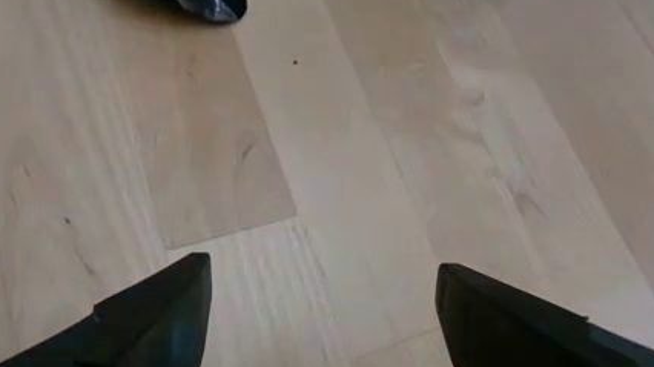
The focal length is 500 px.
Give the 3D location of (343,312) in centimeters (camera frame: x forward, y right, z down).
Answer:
(16.6, 0.5, 4.3)

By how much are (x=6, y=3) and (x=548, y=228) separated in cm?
22.5

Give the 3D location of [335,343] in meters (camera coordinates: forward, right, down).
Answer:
(0.160, 0.002, 0.051)

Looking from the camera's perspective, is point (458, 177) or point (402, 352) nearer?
point (402, 352)

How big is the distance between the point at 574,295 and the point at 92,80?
198 millimetres

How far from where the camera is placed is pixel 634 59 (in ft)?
0.93

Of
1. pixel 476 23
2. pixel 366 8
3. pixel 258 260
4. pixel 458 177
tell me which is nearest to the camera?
pixel 258 260

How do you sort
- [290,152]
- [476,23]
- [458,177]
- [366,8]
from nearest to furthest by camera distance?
[290,152] → [458,177] → [366,8] → [476,23]

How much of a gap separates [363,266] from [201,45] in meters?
0.10

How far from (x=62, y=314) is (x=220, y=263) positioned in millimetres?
48

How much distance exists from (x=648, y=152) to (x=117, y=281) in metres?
0.25

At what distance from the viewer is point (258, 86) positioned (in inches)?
7.49

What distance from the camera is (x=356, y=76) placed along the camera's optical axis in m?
0.21

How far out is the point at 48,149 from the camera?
6.00 inches

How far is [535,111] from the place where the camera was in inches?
9.36

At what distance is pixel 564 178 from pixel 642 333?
68 millimetres

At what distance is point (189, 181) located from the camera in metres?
0.17

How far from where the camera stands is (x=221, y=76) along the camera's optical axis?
186mm

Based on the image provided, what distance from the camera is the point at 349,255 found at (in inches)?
6.88

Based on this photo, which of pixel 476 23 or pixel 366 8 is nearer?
pixel 366 8

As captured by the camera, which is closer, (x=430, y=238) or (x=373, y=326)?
(x=373, y=326)

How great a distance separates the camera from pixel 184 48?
18.6 centimetres

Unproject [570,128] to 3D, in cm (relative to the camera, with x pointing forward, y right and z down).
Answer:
(24.1, 11.2, -2.6)
